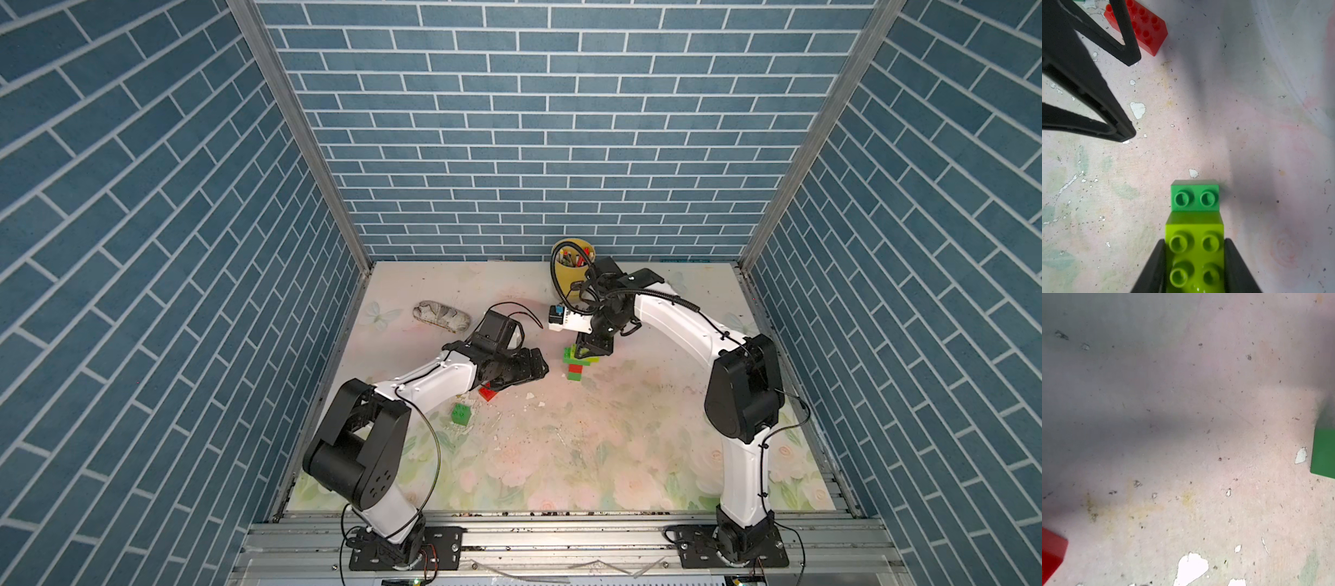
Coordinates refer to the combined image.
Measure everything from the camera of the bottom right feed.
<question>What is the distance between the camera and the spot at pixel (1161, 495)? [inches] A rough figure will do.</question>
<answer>About 6 inches.</answer>
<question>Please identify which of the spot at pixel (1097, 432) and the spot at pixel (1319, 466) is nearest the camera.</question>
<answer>The spot at pixel (1097, 432).</answer>
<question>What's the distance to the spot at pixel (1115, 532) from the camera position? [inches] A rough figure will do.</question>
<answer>About 6 inches.</answer>
